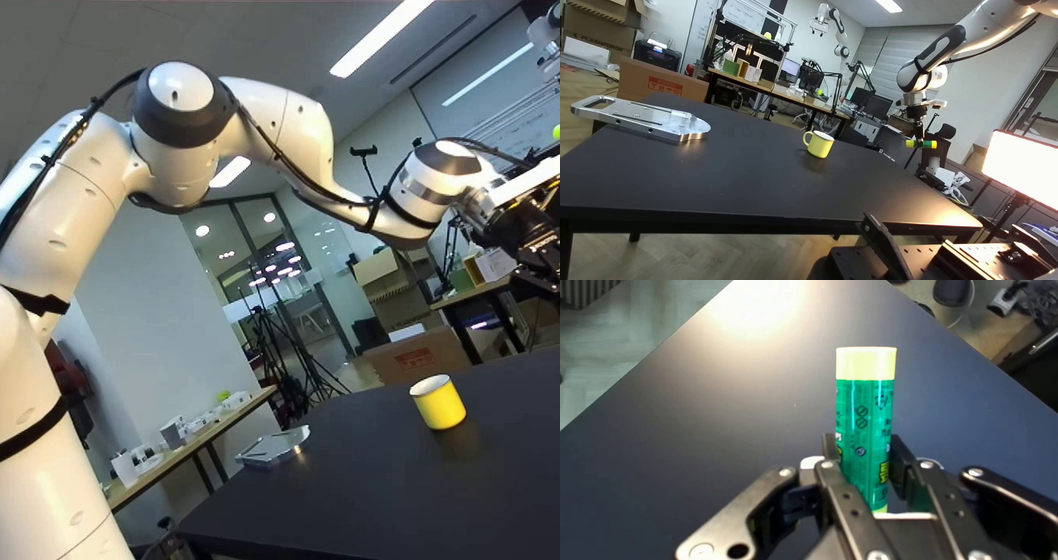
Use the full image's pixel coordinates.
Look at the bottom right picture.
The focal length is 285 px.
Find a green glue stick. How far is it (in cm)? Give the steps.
Pixel: (866, 429)
Endpoints: (835, 429), (891, 429)
Apparent size = 891 - 835 = 56 px
Physical size ≈ 2.9 cm
Distance = focal length · physical size / apparent size = 285 · 2.9 / 56 = 14.8 cm
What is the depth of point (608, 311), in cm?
136.4
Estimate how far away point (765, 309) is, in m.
0.422
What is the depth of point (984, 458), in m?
0.359
